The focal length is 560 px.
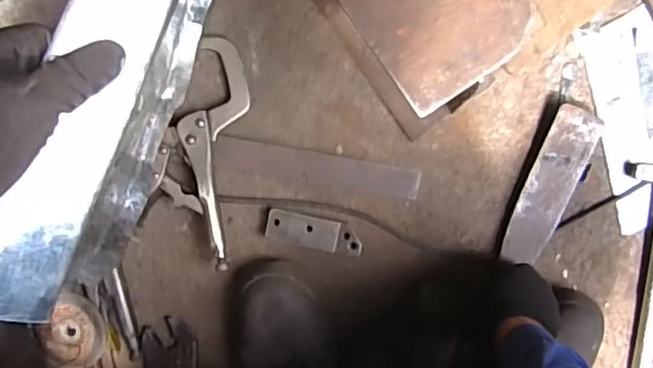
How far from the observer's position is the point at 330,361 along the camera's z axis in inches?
24.45

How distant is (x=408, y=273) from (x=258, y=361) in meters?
0.20

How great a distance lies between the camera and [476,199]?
0.68 metres

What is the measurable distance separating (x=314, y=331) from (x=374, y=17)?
353 mm

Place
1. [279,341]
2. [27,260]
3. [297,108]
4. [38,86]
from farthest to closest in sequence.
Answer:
[297,108]
[279,341]
[27,260]
[38,86]

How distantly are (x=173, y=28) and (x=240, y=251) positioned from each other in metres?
0.31

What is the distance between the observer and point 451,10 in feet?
1.42

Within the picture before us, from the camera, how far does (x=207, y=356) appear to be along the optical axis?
0.72 m

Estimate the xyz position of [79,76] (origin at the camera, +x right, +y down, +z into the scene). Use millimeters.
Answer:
(-141, -61, 365)

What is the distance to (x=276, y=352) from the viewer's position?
628 millimetres

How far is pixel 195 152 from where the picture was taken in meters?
0.68

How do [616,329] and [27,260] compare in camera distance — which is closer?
[27,260]

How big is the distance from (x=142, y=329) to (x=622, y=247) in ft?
2.01

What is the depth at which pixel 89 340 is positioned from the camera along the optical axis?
0.73 metres

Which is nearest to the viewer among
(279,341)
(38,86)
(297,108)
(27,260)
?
(38,86)

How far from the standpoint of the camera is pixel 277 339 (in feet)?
2.07

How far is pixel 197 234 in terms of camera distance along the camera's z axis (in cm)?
72.0

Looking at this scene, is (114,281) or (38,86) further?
(114,281)

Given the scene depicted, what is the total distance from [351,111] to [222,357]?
1.138ft

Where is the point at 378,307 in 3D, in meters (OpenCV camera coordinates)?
(0.066, 0.155, 0.688)

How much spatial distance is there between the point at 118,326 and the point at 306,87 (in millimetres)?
370

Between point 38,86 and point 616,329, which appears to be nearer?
point 38,86

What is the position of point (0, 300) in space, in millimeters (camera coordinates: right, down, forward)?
(-198, 74, 380)
